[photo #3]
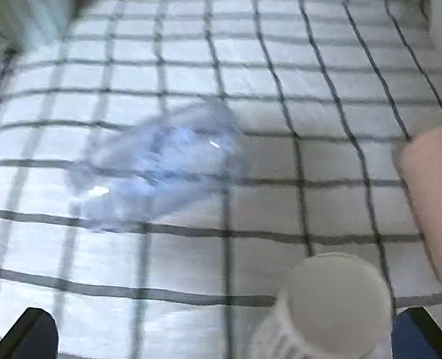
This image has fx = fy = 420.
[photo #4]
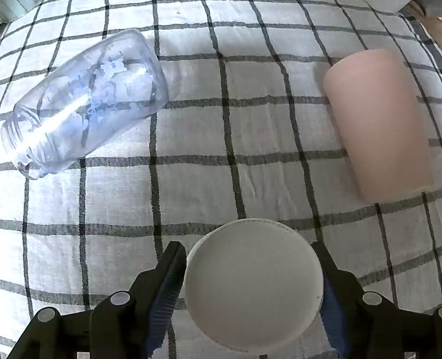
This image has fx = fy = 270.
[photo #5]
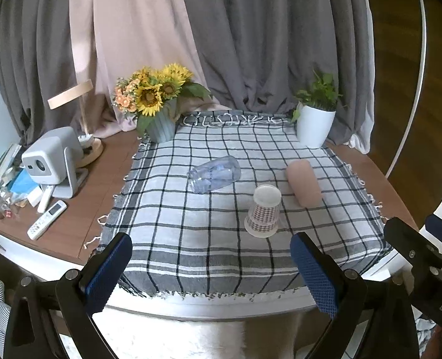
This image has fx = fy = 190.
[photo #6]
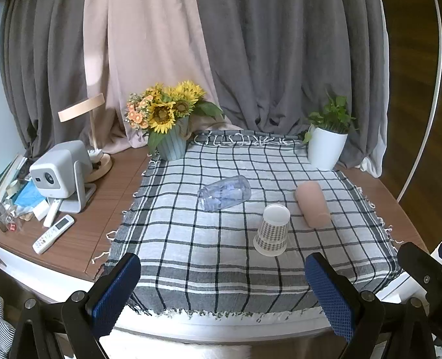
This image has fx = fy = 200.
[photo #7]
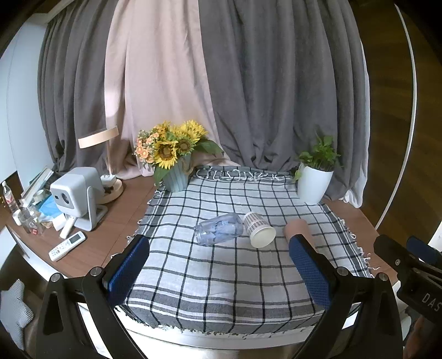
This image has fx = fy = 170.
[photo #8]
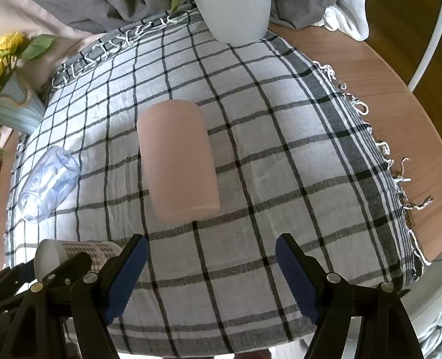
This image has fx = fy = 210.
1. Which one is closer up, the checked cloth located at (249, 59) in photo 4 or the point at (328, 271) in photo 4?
The point at (328, 271) in photo 4
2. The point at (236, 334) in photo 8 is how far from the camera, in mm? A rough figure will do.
~154 mm
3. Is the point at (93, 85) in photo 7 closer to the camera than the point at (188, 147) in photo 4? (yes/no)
No
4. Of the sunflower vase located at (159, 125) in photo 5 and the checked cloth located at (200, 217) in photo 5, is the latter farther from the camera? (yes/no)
No
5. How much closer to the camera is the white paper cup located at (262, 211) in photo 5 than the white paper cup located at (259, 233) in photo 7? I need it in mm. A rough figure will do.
70 mm
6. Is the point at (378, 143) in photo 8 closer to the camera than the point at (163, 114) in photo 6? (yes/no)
Yes
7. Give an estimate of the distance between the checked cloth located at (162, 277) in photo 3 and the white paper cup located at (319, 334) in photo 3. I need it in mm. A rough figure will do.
~137 mm
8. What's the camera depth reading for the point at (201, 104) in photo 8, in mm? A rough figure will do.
~263 mm
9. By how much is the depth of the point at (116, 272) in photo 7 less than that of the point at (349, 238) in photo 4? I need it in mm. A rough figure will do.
114 mm
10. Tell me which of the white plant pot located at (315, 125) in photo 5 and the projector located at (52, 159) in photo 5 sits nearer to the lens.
The projector
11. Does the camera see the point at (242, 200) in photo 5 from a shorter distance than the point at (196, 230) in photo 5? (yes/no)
No
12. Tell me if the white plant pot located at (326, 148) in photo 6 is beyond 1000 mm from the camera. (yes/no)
No
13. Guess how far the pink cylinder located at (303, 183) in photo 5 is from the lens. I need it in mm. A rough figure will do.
~417 mm
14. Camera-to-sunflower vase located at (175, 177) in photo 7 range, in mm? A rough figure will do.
~617 mm
